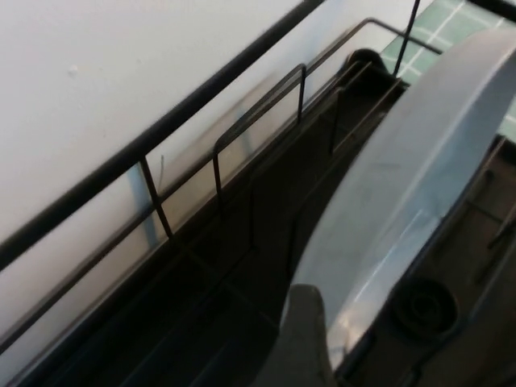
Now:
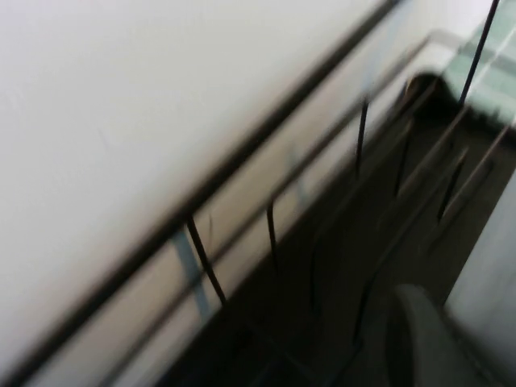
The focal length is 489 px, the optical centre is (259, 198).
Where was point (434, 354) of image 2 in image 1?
on the gripper
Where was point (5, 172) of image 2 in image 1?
out of view
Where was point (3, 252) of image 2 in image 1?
out of view
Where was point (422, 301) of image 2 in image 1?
on the gripper
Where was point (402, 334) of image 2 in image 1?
on the gripper
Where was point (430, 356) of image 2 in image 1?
on the gripper
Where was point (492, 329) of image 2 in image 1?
on the gripper
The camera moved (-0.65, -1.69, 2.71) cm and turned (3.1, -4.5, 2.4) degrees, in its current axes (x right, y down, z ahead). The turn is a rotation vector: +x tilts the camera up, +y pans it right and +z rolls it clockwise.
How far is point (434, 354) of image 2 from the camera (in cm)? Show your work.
Same point in image 1: it moves with the camera, so can't triangulate
Estimated depth: about 8.3 cm
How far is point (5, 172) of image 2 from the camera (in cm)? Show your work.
Same point in image 1: out of view, so can't triangulate
Estimated depth: about 15.0 cm
